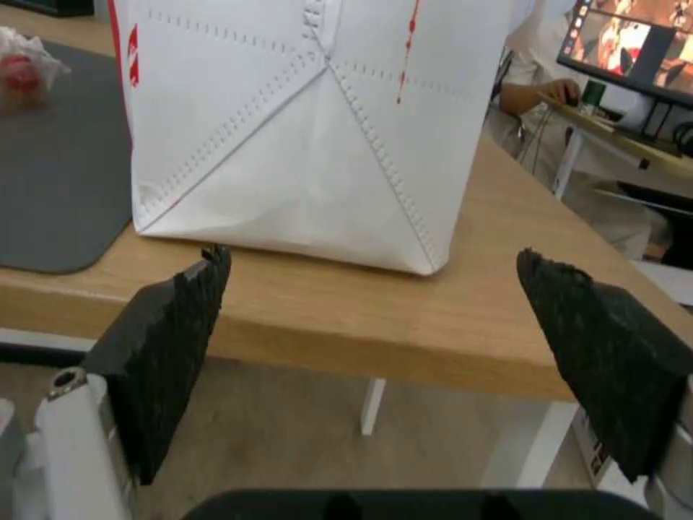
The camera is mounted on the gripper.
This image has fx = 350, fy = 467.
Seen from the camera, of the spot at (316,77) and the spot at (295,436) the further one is the spot at (295,436).
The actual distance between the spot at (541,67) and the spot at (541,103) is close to 31.6 cm.
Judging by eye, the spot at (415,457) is 109.2 cm from the camera.
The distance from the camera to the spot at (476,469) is 110.7 cm.
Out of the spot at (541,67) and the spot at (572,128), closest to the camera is the spot at (572,128).
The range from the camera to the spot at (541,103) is 140.8 cm.
